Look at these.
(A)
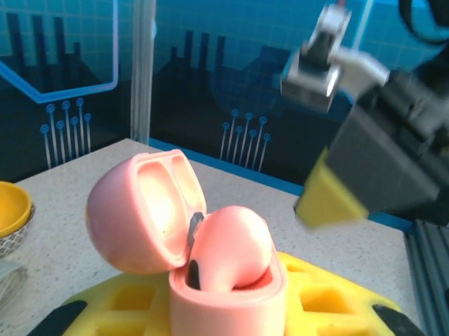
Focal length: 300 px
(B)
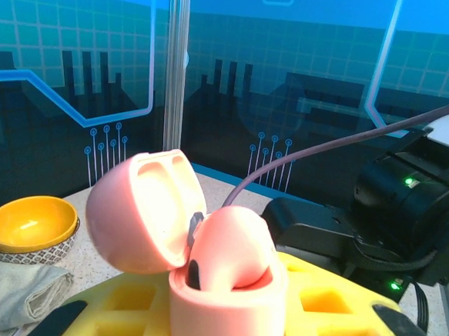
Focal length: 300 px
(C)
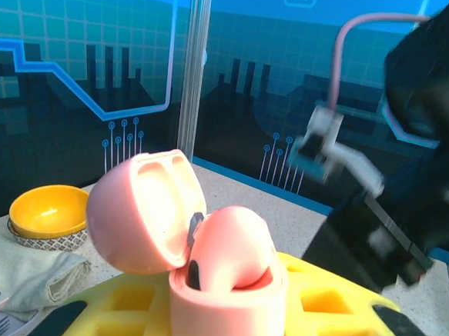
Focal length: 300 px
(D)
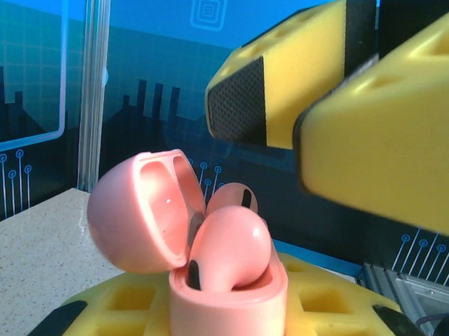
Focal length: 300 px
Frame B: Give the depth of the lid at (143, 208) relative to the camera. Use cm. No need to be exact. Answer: 5 centimeters
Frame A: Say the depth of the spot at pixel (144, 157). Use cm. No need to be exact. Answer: 6 centimeters
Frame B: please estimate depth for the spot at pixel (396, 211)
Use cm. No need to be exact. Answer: 20 centimeters
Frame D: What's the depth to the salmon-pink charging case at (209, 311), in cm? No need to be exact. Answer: 5 centimeters
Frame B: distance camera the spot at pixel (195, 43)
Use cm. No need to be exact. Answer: 79 centimeters
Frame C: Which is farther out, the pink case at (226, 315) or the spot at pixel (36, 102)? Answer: The spot at pixel (36, 102)
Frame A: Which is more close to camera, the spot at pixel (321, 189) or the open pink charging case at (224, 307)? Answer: The open pink charging case at (224, 307)
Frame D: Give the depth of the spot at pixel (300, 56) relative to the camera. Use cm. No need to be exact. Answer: 10 centimeters
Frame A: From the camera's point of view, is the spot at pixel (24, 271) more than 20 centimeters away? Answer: Yes
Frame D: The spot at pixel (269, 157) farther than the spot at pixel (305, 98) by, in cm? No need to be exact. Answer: 58 centimeters
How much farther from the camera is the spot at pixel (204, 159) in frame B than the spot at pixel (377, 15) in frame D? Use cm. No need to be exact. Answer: 78 centimeters
